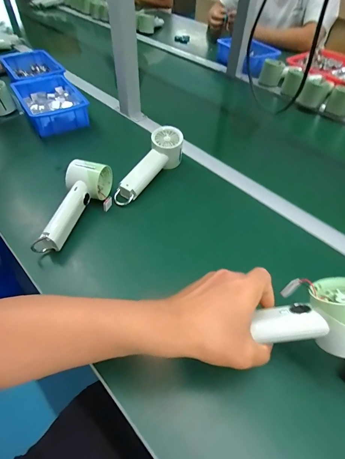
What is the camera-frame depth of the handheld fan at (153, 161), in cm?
55.0
